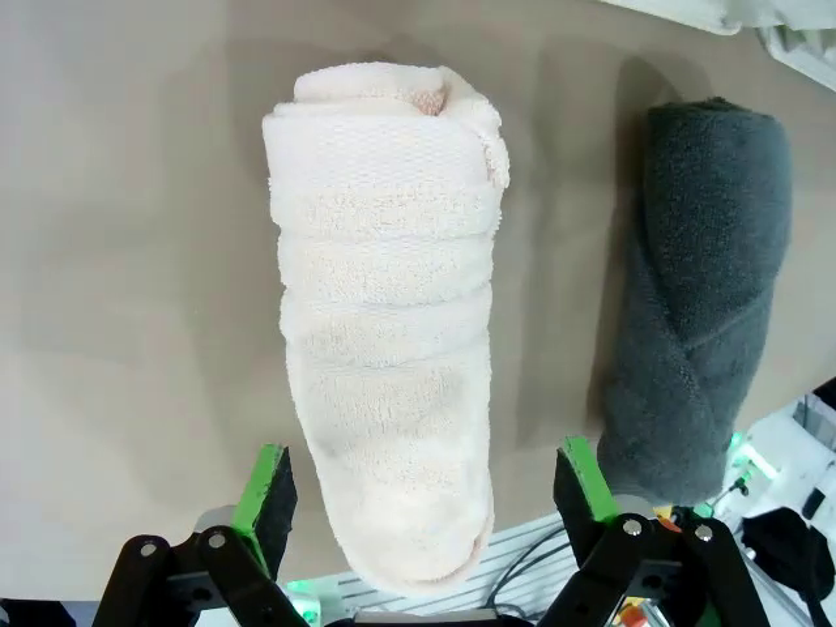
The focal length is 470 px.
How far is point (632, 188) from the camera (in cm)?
21.9
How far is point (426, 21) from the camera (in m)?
0.163
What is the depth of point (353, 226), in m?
0.125
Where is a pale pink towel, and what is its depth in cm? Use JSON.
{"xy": [387, 327], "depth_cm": 14.1}
